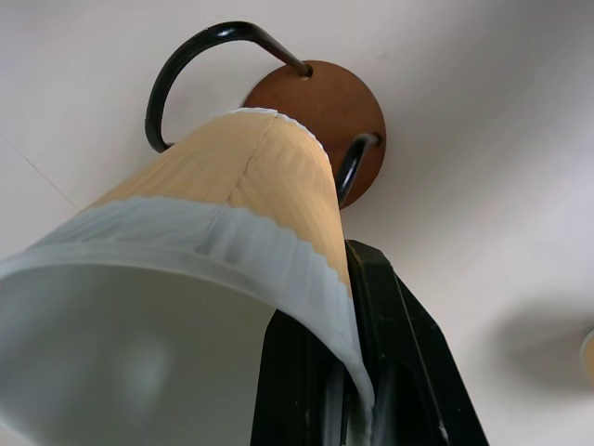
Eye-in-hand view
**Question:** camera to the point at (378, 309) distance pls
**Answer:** Approx. 6.3 centimeters.

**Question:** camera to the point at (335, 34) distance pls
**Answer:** Approx. 22.9 centimeters.

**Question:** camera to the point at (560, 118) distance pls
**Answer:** Approx. 21.4 centimeters.

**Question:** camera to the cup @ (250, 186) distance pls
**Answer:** Approx. 6.8 centimeters.

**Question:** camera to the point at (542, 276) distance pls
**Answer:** Approx. 24.0 centimeters.

